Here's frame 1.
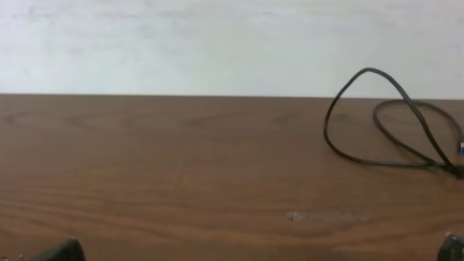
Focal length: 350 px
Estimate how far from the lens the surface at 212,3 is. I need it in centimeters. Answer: about 56.8 cm
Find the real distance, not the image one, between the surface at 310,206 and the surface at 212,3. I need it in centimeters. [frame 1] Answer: about 36.8 cm
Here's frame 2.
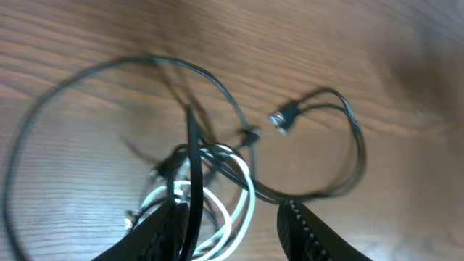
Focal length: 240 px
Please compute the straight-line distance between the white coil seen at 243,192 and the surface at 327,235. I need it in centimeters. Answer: about 22.9 cm
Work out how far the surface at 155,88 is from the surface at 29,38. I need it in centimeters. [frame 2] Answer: about 11.1 cm
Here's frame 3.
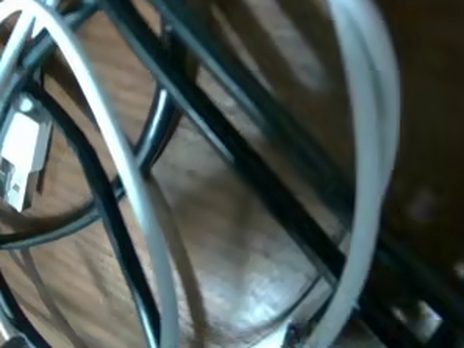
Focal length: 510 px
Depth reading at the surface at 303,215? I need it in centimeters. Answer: about 8.6 cm
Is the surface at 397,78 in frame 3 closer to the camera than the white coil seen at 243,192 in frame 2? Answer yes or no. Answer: yes
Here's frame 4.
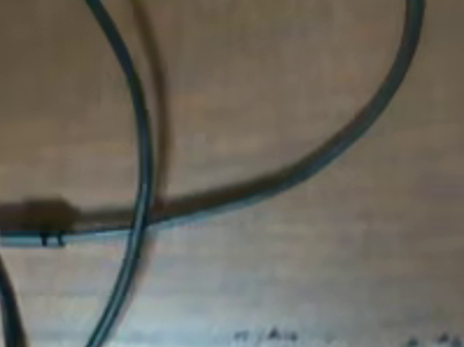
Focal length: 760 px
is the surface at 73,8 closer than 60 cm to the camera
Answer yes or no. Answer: yes
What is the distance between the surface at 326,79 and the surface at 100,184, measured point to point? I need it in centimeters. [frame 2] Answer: about 30.9 cm
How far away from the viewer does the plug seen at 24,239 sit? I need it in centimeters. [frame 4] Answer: about 27.3 cm
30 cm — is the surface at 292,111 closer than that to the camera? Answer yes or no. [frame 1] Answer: no
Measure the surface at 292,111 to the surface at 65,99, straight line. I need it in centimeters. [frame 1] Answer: about 41.7 cm
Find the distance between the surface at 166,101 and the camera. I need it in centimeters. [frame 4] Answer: about 26.5 cm
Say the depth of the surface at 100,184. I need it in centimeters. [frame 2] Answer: about 23.0 cm
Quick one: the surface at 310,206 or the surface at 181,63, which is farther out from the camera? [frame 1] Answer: the surface at 181,63
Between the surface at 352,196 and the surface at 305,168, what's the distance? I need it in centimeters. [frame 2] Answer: about 10.4 cm
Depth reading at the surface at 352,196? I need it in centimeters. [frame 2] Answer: about 36.3 cm
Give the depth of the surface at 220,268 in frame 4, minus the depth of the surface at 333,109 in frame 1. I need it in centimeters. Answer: -29.6 cm
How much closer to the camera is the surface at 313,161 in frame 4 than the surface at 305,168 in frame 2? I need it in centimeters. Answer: 6.9 cm
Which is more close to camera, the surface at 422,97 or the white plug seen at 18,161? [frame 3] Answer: the surface at 422,97
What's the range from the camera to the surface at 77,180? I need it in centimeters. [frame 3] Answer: about 12.0 cm
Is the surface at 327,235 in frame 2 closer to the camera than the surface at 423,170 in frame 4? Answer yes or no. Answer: yes
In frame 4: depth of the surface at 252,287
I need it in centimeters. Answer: about 26.5 cm
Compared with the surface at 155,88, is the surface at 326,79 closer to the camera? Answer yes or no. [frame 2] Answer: no
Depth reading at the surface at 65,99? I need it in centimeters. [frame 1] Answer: about 66.3 cm
